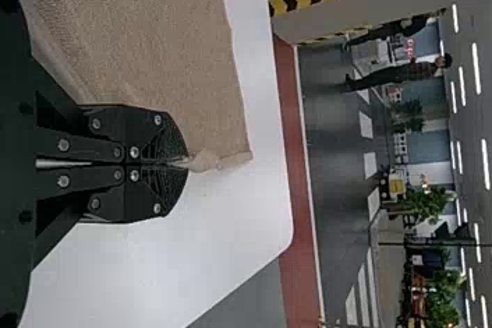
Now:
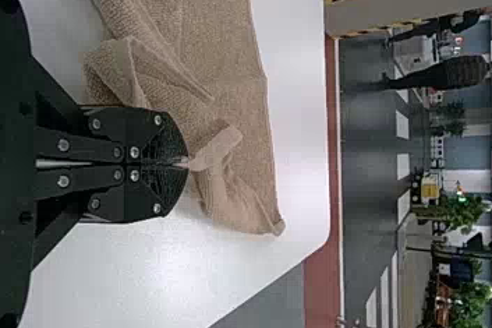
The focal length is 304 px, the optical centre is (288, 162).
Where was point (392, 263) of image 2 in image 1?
[367, 260]
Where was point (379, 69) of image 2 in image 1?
[340, 71]
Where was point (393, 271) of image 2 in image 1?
[369, 268]
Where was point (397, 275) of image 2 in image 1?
[374, 271]
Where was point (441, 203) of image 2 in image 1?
[408, 197]
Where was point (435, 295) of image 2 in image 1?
[411, 286]
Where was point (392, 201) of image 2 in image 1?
[362, 200]
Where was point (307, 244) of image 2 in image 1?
[273, 246]
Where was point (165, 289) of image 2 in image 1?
[132, 298]
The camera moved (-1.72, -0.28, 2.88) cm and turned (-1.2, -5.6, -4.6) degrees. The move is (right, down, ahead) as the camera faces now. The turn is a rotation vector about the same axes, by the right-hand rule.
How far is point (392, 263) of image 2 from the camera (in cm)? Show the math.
In image 1: (367, 260)
Lens distortion: small
With the camera's turn undone = (367, 260) rotated by (1.2, 5.6, 4.6) degrees = (391, 263)
Disparity in x = 391 - 392 = -1 px, too small to triangulate
Estimated depth ~ 563.1 cm
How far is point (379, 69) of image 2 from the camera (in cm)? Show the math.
In image 1: (340, 71)
Lens distortion: small
With the camera's turn undone = (340, 71) rotated by (1.2, 5.6, 4.6) degrees = (379, 68)
Disparity in y = 68 - 69 = -1 px, too small to triangulate
Estimated depth ~ 489.4 cm
